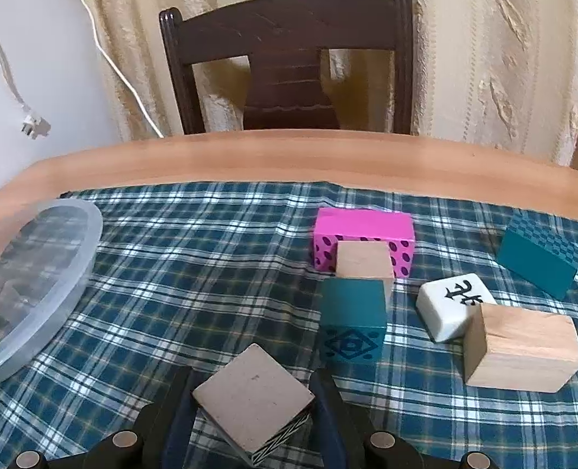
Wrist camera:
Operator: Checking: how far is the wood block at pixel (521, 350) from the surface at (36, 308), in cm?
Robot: Approximately 24.8 centimetres.
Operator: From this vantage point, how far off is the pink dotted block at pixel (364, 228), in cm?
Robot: Approximately 19.1 centimetres.
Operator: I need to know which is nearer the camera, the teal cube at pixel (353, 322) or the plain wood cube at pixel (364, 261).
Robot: The teal cube.
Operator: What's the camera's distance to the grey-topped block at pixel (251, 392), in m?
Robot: Approximately 0.099 metres.
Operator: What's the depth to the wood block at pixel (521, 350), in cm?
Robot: Approximately 11.5 centimetres.
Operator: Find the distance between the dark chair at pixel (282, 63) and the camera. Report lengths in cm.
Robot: Approximately 45.8 centimetres.
